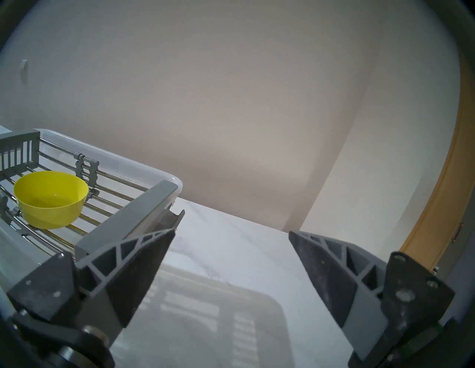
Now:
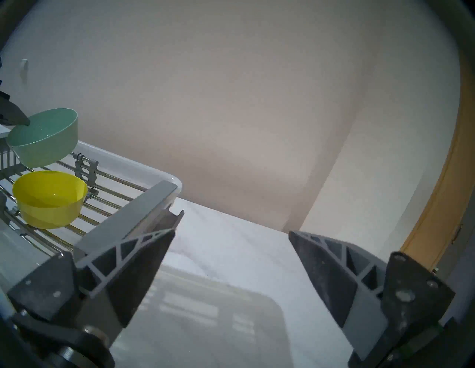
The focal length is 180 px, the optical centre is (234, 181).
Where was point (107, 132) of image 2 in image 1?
[107, 132]
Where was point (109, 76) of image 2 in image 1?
[109, 76]
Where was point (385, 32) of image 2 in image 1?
[385, 32]
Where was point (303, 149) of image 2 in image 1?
[303, 149]
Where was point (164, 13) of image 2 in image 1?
[164, 13]
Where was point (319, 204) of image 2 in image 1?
[319, 203]
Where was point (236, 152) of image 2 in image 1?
[236, 152]
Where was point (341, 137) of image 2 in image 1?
[341, 137]
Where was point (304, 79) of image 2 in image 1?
[304, 79]
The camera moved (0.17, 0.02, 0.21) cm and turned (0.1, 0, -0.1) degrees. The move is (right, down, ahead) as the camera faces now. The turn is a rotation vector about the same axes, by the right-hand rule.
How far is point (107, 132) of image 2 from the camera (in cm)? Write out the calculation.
Same point in image 1: (107, 132)
Lens distortion: too large to triangulate
Estimated depth ≈ 95.2 cm
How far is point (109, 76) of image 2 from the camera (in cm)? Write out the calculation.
Same point in image 1: (109, 76)
Lens distortion: too large to triangulate
Estimated depth ≈ 85.7 cm
